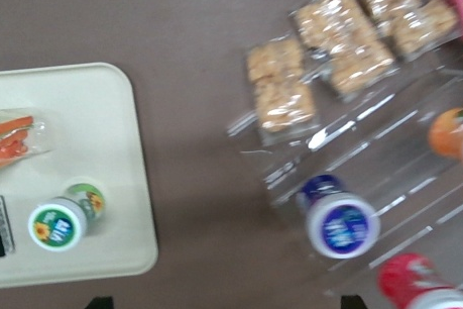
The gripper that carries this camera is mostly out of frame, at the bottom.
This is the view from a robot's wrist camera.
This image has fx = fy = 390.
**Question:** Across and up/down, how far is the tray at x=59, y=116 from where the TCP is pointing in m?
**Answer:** Go 0.224 m to the left and 0.072 m up.

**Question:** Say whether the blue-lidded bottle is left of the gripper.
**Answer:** nope

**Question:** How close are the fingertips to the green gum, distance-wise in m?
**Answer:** Approximately 0.313 m.

